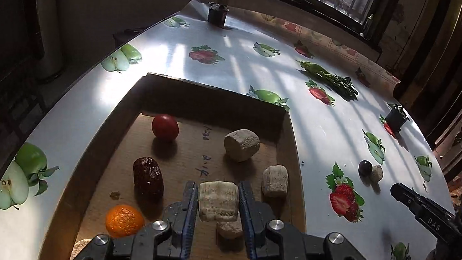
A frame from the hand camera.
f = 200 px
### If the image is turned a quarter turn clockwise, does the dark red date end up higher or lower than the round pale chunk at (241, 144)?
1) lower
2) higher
2

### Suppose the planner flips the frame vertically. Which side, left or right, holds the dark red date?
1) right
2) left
2

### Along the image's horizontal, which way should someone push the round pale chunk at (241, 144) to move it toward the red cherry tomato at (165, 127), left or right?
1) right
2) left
2

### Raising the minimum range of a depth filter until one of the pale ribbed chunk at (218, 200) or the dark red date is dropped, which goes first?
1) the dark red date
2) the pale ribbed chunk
2

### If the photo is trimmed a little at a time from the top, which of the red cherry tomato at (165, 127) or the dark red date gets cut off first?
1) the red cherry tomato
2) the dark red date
1

